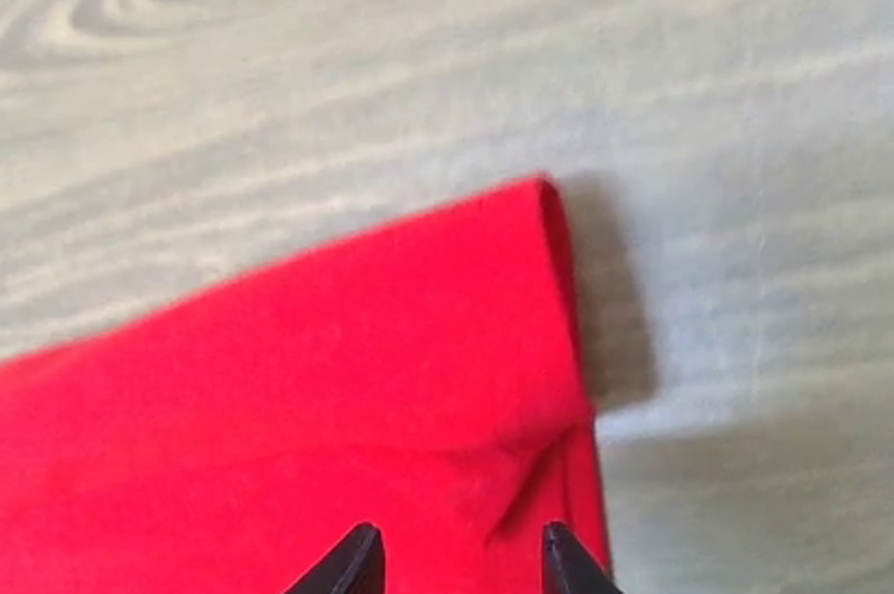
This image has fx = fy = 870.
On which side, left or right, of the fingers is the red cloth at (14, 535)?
left
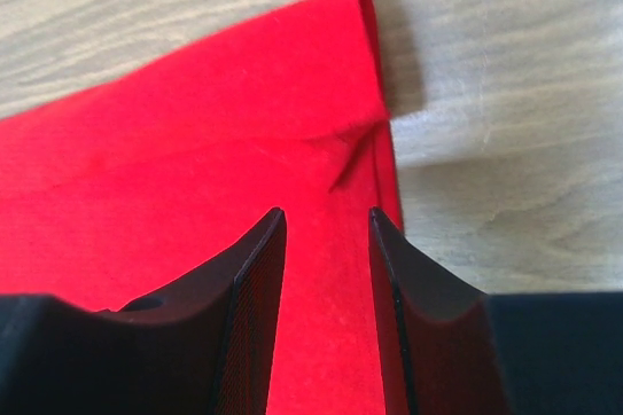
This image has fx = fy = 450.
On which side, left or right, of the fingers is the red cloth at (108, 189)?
left
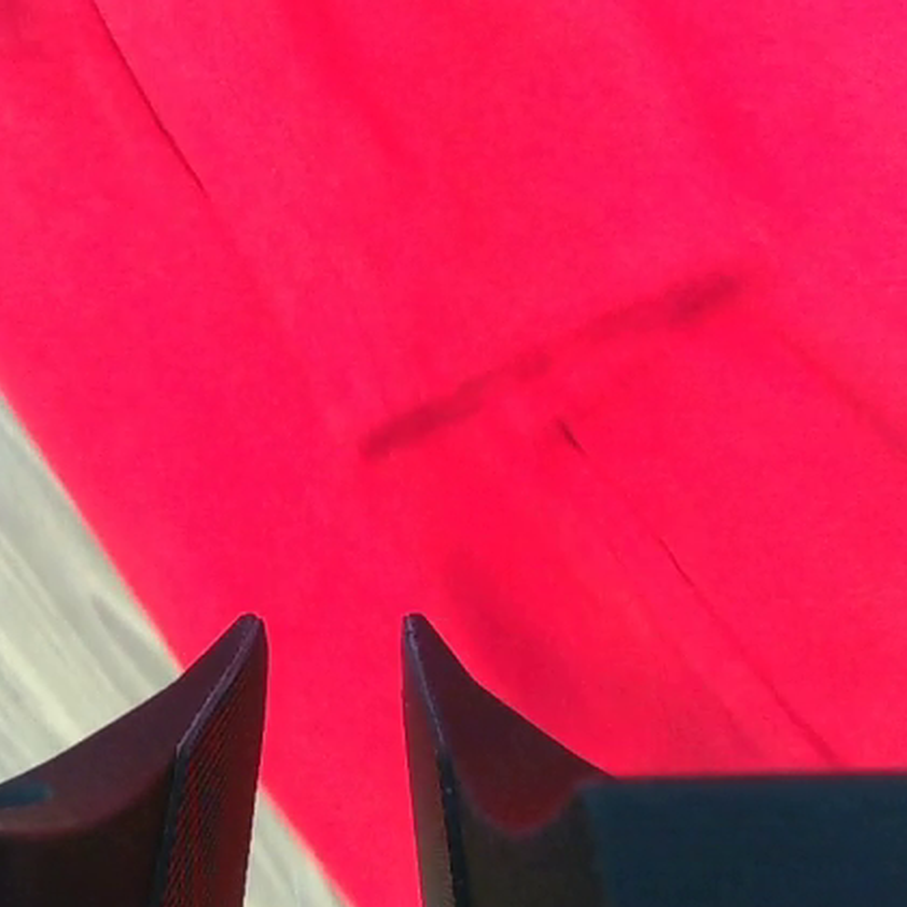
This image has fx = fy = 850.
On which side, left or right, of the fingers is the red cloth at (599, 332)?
right
